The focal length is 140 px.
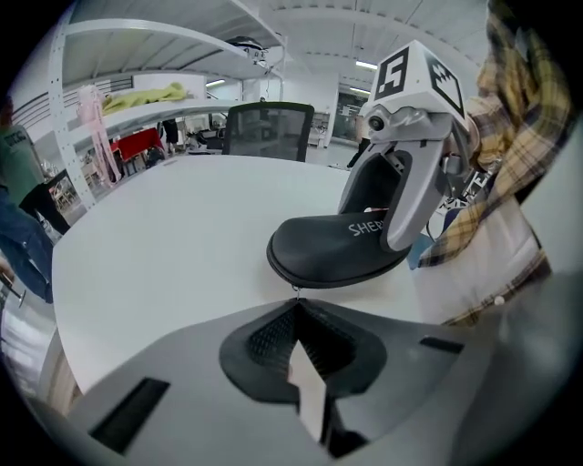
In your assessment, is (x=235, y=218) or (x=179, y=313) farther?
(x=235, y=218)

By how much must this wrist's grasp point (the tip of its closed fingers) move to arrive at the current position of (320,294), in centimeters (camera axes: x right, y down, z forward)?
(1.8, 0.6, 1.2)

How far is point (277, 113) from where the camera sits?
591 mm

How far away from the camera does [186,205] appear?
21.2 cm

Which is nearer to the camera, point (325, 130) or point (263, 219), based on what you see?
point (263, 219)

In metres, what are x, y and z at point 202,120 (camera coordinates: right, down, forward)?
(-2.285, -2.840, 2.555)

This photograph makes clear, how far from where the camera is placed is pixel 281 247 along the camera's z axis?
115 mm

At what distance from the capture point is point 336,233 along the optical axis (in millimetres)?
102

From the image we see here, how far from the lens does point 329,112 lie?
3.487m

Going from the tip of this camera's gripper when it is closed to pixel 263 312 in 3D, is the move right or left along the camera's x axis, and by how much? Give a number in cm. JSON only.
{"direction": "left", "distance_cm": 2.8}

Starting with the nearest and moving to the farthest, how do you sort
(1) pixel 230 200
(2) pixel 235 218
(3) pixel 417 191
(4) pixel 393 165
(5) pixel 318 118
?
1. (3) pixel 417 191
2. (4) pixel 393 165
3. (2) pixel 235 218
4. (1) pixel 230 200
5. (5) pixel 318 118

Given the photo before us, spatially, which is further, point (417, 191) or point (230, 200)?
point (230, 200)

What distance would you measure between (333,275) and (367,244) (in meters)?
0.035

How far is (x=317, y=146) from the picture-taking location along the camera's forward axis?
4127 millimetres

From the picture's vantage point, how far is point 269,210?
8.49 inches

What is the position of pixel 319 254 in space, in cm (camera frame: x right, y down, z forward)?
(2.1, 1.8, 10.9)

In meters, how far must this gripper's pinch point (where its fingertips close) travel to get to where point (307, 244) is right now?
0.043

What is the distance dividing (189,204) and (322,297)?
0.261 meters

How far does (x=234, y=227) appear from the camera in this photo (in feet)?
0.592

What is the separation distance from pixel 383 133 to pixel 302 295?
18.7 centimetres

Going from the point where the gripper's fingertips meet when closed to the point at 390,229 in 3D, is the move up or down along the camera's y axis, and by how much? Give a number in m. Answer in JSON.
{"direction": "up", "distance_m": 0.055}

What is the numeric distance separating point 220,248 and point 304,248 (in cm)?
10.4

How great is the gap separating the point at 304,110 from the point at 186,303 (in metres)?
0.830

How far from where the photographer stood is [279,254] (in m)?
0.110

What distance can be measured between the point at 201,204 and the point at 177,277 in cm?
14.3

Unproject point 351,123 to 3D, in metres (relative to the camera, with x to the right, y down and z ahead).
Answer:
(2.101, -3.921, 3.979)

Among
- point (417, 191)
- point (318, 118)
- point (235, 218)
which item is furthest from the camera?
point (318, 118)
